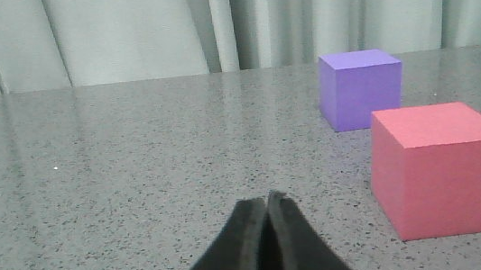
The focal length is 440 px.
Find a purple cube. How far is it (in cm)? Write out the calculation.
Pixel: (360, 82)
Edge pixels: (320, 91), (400, 89)
Apparent size = √((400 - 320)² + (91 - 89)²) = 80 px
True size ≈ 7.7 cm
Depth = focal length × true size / apparent size = 440 × 7.7 / 80 = 42.4 cm
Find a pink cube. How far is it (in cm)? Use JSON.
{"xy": [442, 158], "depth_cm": 23.4}
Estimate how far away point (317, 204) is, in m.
0.294
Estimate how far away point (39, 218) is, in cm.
31.0
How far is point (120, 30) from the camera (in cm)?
61.8
